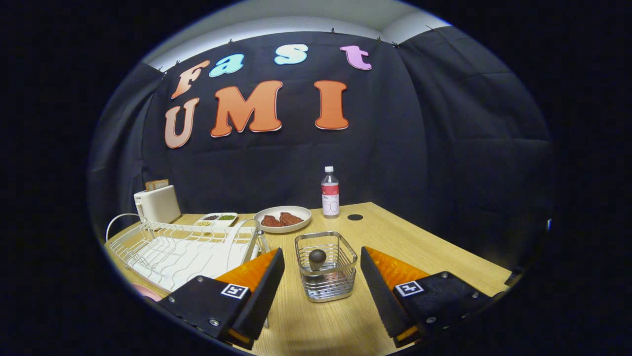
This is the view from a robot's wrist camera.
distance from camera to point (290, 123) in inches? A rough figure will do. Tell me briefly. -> Its depth is about 25 inches.
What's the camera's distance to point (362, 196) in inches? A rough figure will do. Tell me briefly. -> 29 inches.
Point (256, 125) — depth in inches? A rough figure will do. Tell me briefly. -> Roughly 25 inches from the viewpoint.
